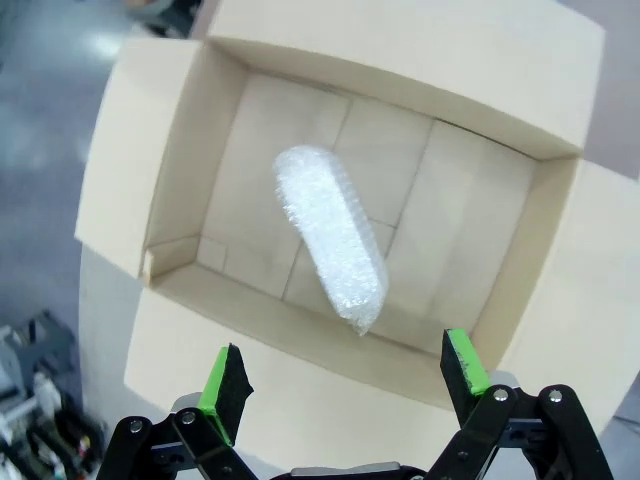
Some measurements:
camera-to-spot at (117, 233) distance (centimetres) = 33.9
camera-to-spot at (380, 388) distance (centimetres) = 30.0
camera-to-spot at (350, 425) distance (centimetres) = 30.8
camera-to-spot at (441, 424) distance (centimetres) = 29.2
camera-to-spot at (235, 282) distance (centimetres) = 42.2
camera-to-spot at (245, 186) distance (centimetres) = 40.6
